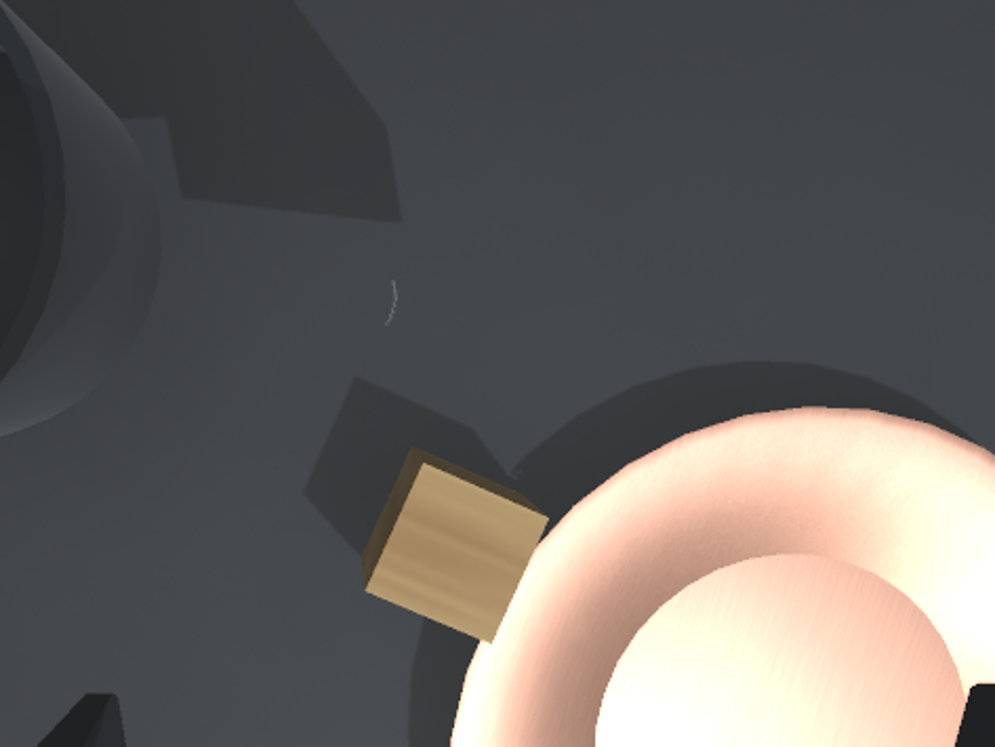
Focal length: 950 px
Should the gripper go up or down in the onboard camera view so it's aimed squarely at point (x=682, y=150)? up
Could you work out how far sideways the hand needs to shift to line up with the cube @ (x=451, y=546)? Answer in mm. 7 mm left
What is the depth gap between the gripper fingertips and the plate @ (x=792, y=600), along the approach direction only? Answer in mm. 111 mm
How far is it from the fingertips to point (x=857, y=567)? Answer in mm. 158 mm
